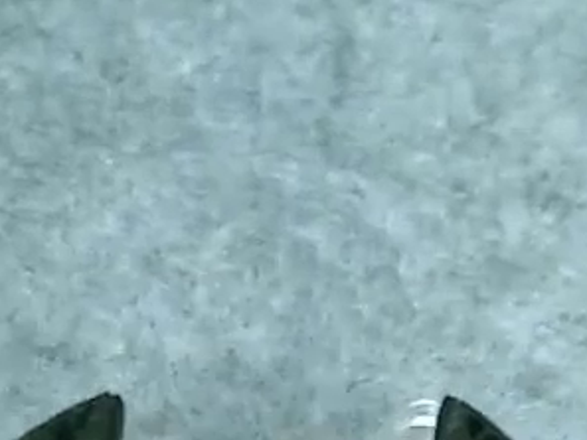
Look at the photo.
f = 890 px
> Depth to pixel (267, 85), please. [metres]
0.130 meters
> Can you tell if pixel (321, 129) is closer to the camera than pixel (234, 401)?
yes
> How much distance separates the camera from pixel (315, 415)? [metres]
0.157 meters
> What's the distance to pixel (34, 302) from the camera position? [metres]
0.146 meters
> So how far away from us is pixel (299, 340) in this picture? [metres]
0.150 meters
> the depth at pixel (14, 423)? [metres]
0.158 meters
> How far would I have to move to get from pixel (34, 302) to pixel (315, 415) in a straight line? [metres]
0.053 meters
